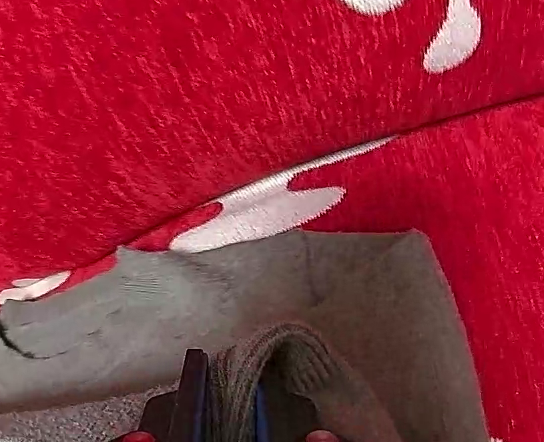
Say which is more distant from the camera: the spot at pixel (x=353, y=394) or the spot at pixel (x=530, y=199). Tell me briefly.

It would be the spot at pixel (x=530, y=199).

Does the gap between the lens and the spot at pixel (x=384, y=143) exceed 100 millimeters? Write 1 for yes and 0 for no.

1

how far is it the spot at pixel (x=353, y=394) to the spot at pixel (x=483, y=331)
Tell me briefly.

65 millimeters or so.

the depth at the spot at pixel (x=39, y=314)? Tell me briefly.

Looks like 240 millimeters.

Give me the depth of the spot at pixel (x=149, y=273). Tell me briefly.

Roughly 207 millimeters from the viewpoint.

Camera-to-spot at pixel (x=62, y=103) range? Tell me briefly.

Somewhere near 159 millimeters.

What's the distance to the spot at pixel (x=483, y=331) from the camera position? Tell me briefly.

Estimated at 141 millimeters.

